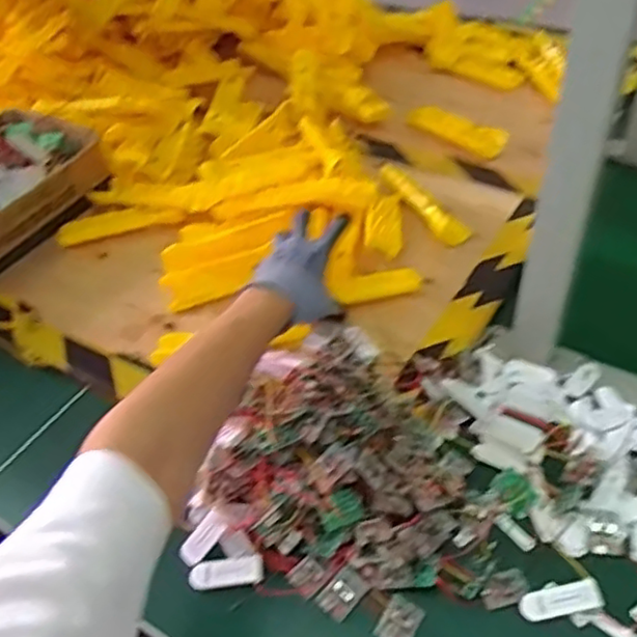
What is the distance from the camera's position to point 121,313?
2.537ft

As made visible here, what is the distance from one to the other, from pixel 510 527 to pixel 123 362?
42.7 cm

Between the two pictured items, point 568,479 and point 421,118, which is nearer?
point 568,479

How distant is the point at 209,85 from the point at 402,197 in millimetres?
430

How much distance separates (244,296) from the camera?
1.980 ft

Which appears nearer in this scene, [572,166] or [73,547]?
[73,547]

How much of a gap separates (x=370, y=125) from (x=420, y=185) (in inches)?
8.65

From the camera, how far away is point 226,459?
0.56m

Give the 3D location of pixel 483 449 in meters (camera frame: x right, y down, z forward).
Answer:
(0.154, 0.122, 0.623)

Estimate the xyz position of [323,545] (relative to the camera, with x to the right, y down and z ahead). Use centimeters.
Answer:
(0.4, 18.4, 54.3)

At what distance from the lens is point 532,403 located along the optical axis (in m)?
0.65

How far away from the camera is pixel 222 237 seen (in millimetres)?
802

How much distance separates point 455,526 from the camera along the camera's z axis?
57.0 cm

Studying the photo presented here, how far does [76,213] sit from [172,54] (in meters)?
0.41

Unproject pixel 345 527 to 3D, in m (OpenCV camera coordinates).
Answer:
(0.022, 0.170, 0.545)

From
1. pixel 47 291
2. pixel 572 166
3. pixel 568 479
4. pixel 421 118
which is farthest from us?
pixel 421 118

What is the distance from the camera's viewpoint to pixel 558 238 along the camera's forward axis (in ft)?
1.85

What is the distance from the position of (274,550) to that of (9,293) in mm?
469

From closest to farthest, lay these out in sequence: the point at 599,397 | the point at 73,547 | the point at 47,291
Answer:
the point at 73,547
the point at 599,397
the point at 47,291

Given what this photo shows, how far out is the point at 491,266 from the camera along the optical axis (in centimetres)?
78.5

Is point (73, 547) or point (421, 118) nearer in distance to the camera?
point (73, 547)

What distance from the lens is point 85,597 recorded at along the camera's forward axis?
0.31 meters

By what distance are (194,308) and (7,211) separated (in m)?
0.26
